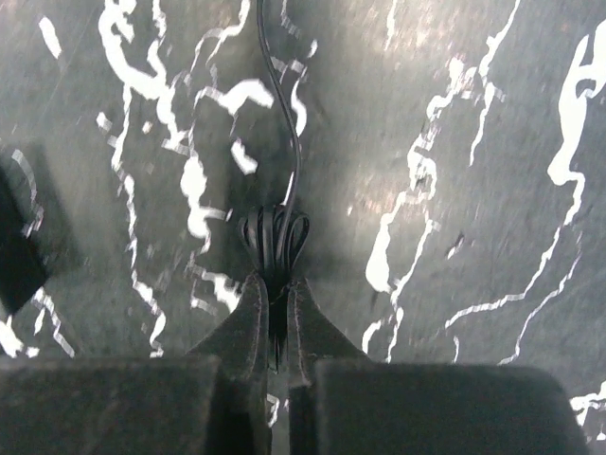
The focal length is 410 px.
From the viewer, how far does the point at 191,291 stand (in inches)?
6.34

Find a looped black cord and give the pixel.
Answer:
(274,235)

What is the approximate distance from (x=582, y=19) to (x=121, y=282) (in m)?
0.179

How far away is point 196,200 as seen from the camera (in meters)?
0.146

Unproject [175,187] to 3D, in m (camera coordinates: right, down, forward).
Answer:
(-0.045, -0.014, 0.143)

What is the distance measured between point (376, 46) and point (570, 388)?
17.1cm

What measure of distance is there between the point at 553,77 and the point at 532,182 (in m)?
0.035

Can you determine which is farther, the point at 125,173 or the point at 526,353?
the point at 526,353

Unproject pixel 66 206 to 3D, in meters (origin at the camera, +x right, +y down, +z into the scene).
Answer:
(-0.086, -0.008, 0.145)

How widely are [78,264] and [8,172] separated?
0.134ft

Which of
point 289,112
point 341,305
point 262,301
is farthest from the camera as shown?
point 341,305

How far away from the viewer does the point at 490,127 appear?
0.453 feet

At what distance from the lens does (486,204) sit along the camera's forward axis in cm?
14.9

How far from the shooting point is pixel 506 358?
179 mm

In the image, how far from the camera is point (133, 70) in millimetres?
127

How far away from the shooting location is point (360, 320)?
0.553 ft

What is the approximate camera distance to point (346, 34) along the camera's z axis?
0.125m

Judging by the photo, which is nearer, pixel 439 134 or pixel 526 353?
pixel 439 134
